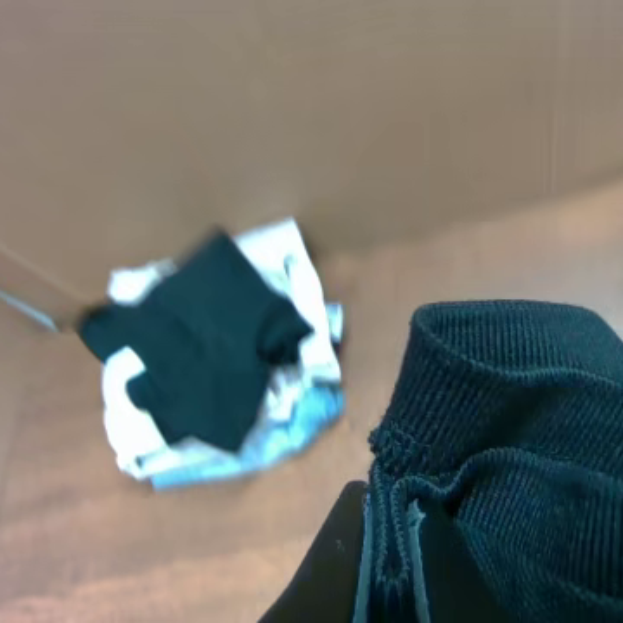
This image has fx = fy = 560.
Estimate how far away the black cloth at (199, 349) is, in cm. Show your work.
Physical size ≈ 17.7 cm
Endpoints: (136, 404), (269, 290)
Size in the image = √((269 - 136)² + (404 - 290)²) = 175 px
Depth = focal length · physical size / size in the image = 560 · 17.7 / 175 = 56.6 cm
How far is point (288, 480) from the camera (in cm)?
63.3
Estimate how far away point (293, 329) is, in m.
0.595
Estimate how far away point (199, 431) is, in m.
0.539
